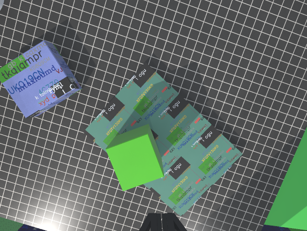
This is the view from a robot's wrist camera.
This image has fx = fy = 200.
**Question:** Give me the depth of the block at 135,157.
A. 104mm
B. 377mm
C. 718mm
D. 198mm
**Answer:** D

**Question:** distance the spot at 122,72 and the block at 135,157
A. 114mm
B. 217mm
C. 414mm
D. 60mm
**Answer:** A

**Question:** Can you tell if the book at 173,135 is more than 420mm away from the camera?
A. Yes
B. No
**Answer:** B

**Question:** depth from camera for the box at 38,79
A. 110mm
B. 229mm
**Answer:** B

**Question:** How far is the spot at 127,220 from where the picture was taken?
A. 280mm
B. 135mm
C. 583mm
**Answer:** A

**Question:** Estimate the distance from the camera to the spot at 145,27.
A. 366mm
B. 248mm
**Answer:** B

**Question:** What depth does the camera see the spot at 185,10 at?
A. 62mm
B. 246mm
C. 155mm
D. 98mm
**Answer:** B

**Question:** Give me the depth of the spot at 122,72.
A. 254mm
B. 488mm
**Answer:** A

